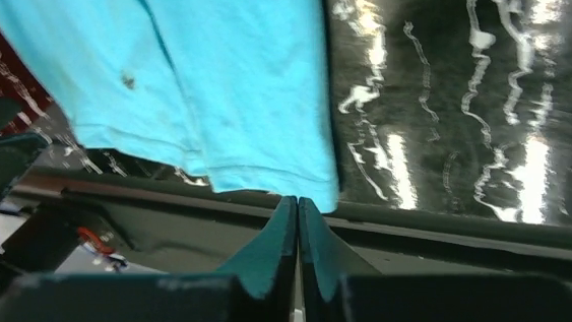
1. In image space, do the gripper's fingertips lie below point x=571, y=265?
No.
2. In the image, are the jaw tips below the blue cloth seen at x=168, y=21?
Yes.
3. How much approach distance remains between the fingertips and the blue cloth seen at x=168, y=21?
3.7 inches more.
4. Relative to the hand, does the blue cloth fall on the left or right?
Left!
